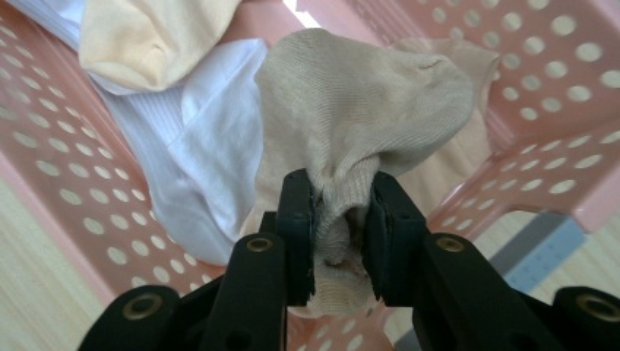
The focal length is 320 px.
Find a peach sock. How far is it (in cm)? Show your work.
Pixel: (148, 35)
Endpoints: (79, 46), (212, 46)
Span in the image = 212 - 79 = 133 px
True span: about 7.0 cm
Depth = focal length * true span / span in the image = 320 * 7.0 / 133 = 16.8 cm
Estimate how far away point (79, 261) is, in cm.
11.0
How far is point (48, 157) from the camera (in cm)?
13.1
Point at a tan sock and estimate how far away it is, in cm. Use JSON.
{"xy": [366, 103], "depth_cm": 11.5}
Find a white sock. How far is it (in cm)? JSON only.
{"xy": [198, 146], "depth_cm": 15.9}
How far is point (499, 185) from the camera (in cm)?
16.4
